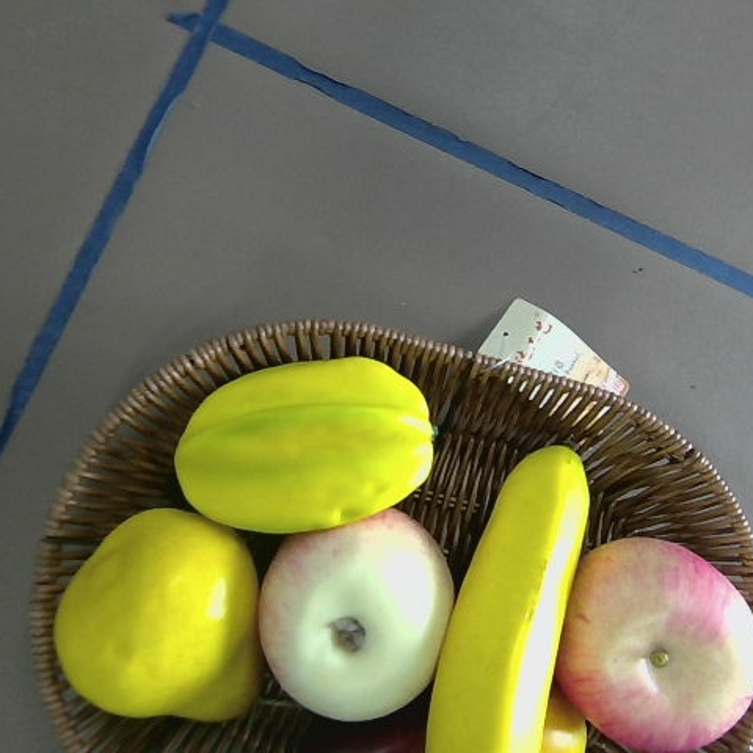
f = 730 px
Estimate depth: the paper tag. -> 35 cm
I'd like to know the width of the pink apple at column 358, row 595. -> 7 cm
